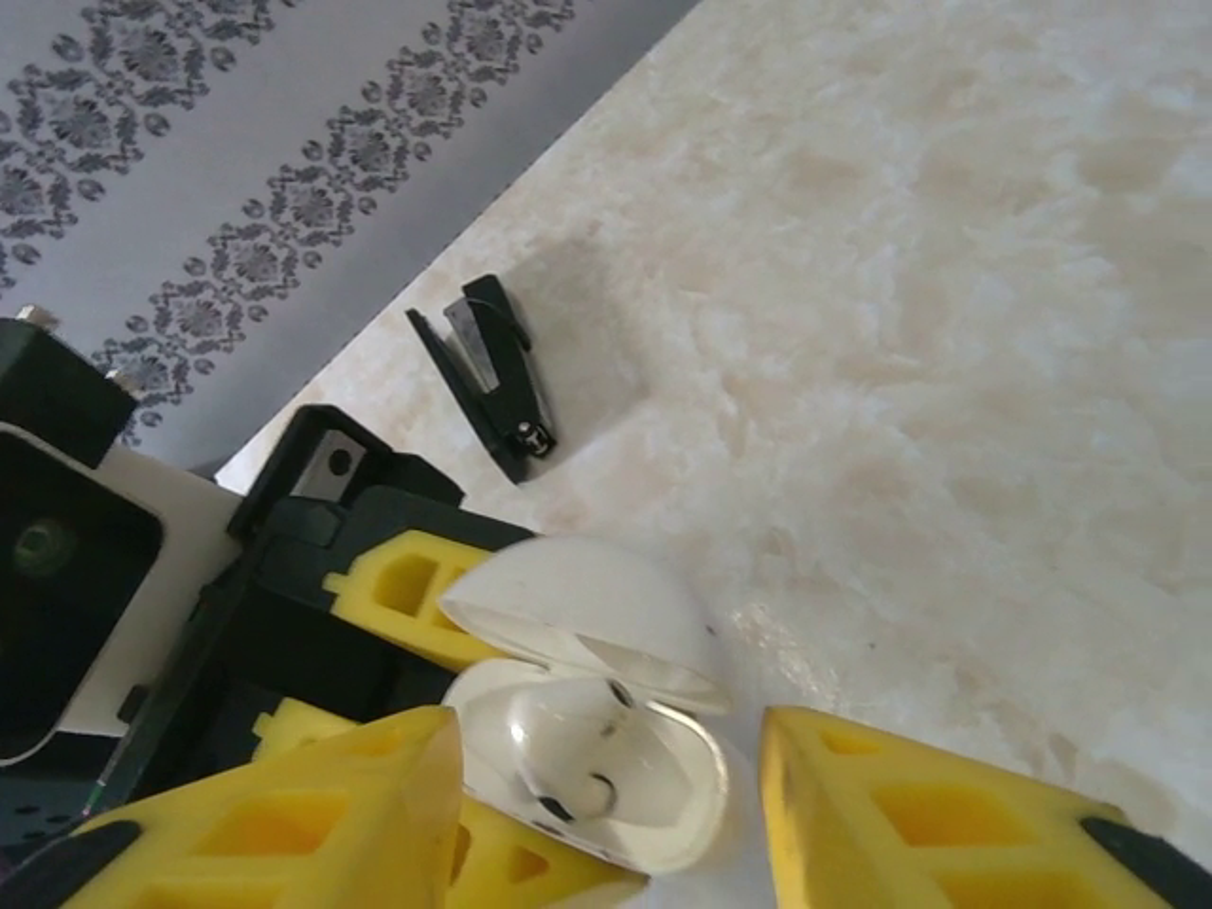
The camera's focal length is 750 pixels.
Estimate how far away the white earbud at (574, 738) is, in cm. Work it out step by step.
Physical size ≈ 1.8 cm
Endpoints: (567, 681), (584, 818)
Size in the image = √((584 - 567)² + (818 - 681)²) = 138 px
Distance = focal length · physical size / size in the image = 750 · 1.8 / 138 = 9.8 cm
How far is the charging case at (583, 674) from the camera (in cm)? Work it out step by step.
Physical size ≈ 4.2 cm
Endpoints: (573, 537), (597, 855)
Size in the image = √((597 - 573)² + (855 - 537)²) = 319 px
Distance = focal length · physical size / size in the image = 750 · 4.2 / 319 = 9.9 cm
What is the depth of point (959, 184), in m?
0.381
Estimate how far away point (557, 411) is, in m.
0.439
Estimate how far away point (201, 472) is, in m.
0.623
